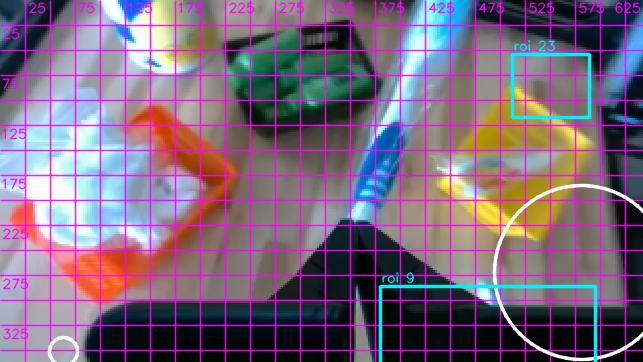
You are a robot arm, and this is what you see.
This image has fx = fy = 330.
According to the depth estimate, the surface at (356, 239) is 90mm from the camera.
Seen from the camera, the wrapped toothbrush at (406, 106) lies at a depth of 135mm.
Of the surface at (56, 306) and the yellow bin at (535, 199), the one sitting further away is the yellow bin at (535, 199).
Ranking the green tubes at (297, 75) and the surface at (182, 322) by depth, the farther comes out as the green tubes at (297, 75).
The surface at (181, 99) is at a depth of 380mm.
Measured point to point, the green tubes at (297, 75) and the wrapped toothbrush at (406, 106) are 240mm apart.
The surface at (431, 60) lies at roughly 136mm from the camera.
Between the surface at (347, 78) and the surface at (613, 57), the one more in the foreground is the surface at (347, 78).
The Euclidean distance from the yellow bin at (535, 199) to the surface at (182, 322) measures 416mm.
